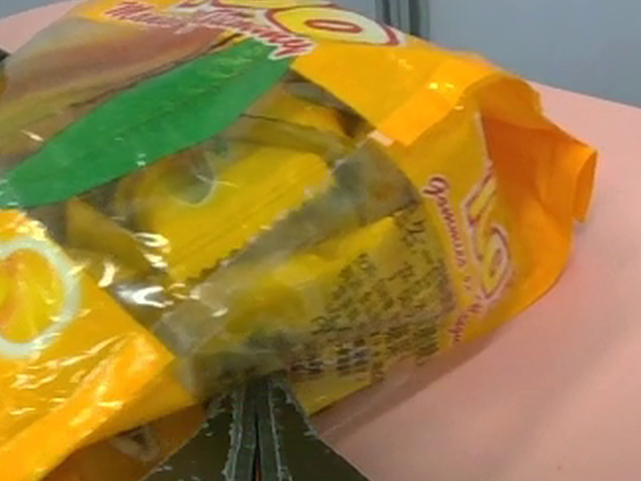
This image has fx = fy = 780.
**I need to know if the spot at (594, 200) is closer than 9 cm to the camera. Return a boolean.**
False

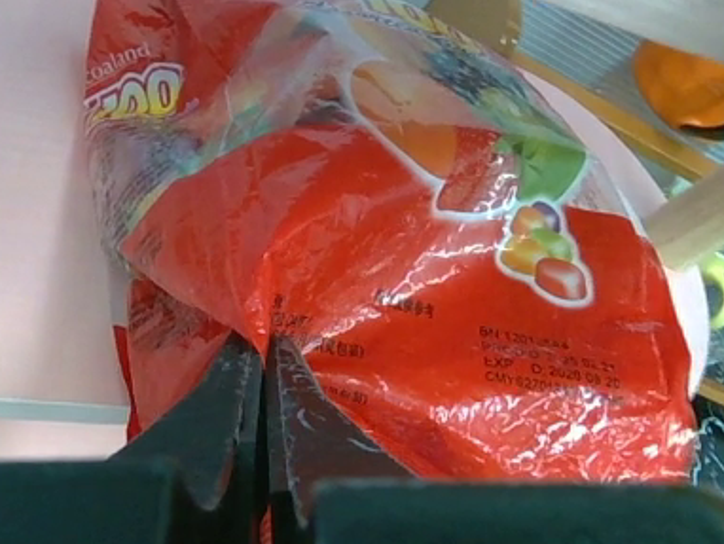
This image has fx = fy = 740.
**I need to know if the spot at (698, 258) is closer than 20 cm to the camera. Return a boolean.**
False

